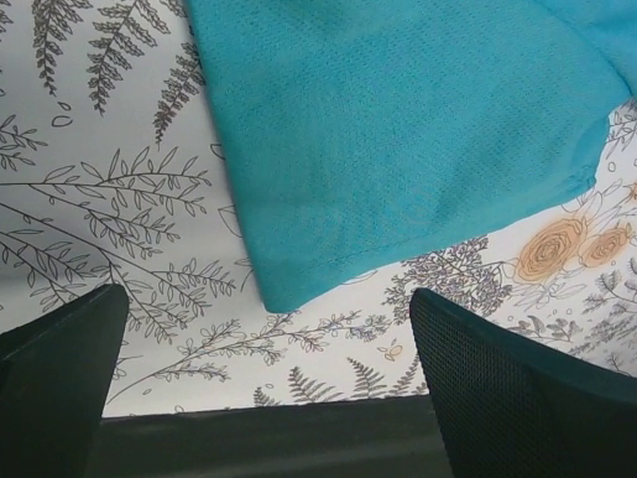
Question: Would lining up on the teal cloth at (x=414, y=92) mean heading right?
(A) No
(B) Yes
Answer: B

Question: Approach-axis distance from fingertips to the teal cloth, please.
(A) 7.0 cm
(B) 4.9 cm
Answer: B

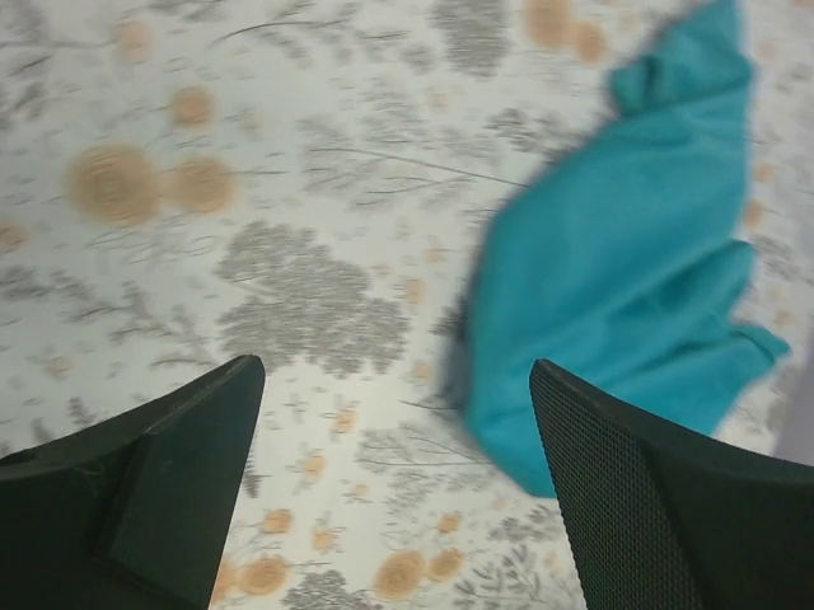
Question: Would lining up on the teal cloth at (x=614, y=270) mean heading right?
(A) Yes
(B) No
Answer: A

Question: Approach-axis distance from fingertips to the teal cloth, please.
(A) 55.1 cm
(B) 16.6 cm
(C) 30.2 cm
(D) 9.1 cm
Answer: B

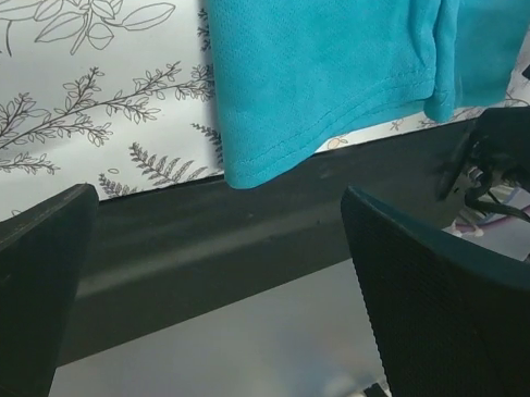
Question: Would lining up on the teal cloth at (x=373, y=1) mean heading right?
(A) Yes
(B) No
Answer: A

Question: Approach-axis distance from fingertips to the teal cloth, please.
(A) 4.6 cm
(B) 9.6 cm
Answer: B

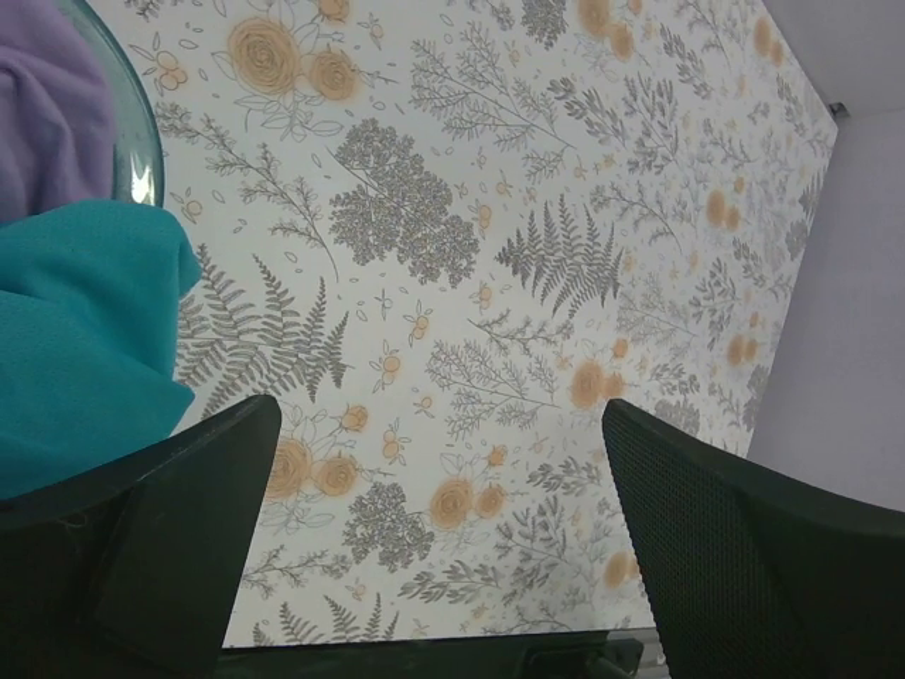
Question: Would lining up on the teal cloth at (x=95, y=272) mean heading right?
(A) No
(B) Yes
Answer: A

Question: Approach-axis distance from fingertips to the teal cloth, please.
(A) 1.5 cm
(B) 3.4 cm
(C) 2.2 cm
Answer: B

